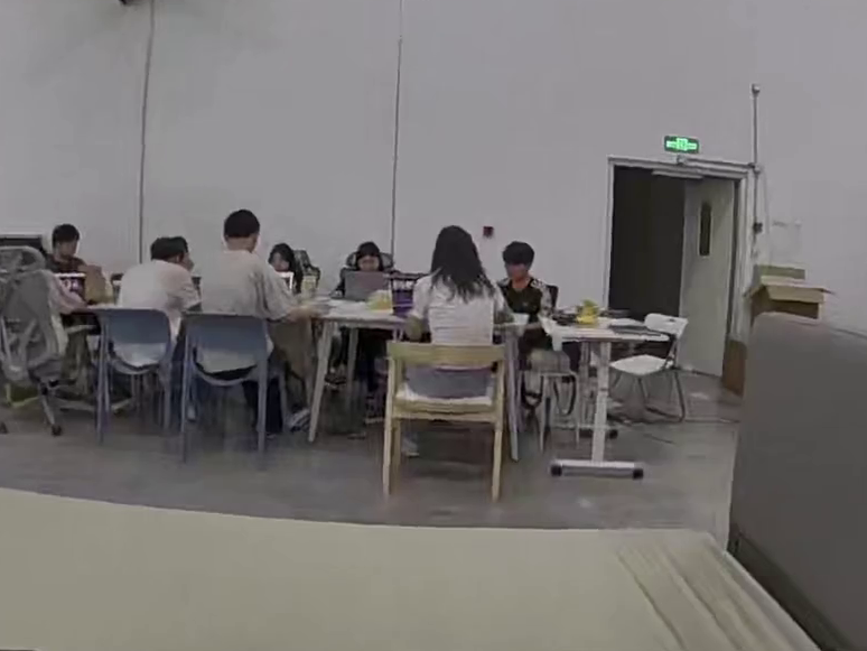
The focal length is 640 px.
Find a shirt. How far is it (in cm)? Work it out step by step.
Pixel: (238, 285)
Opposite edges: (202, 278), (290, 289)
Span in the image = √((290 − 202)² + (289 − 278)²) = 89 px
Real span ≈ 46.0 cm
Depth = focal length × real span ÷ span in the image = 640 × 46.0 ÷ 89 = 330.8 cm
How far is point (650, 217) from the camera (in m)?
6.567
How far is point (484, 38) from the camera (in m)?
5.582
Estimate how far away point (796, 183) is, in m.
5.793
